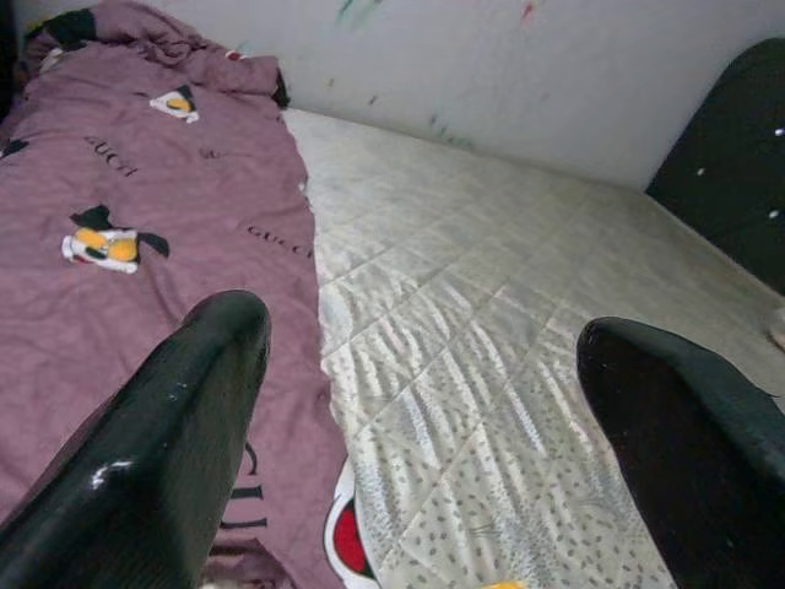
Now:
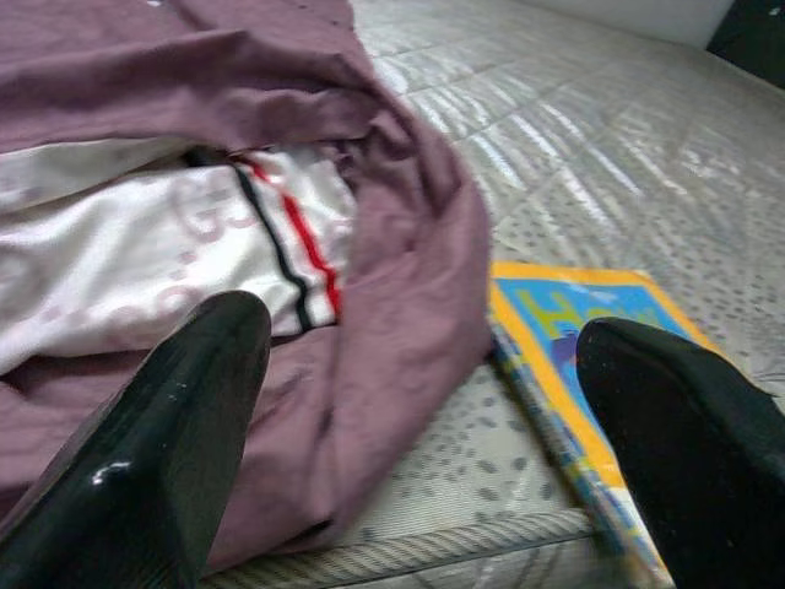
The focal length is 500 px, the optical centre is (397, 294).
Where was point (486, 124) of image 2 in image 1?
[418, 371]
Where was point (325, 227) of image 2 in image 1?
out of view
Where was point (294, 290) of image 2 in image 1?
out of view
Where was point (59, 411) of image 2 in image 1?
out of view
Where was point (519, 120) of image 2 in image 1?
[449, 359]
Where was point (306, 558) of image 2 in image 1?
out of view
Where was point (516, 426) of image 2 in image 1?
out of view
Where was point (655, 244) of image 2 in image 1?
[545, 525]
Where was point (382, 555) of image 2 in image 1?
out of view
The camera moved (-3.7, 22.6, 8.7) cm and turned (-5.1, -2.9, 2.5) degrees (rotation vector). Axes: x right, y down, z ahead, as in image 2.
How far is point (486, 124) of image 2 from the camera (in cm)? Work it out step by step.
Match in image 1: (418, 371)
Lens distortion: small
Without the rotation = (418, 371) rotated by (5.1, 2.9, -2.5) degrees = (445, 325)
Shift in y = 325 - 124 = 201 px
Pixels from centre = 325 - 294 = 31 px
Depth = (focal length × move down - pixels from centre × move ahead) / shift = (500 × 22.6 - 31 × 8.7) / 201 = (11300 - 269.7) / 201 = 11030.3 / 201 = 54.9 cm
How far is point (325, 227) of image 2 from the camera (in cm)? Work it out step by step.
Match in image 1: out of view, so can't triangulate
Estimated depth ≈ 24.0 cm
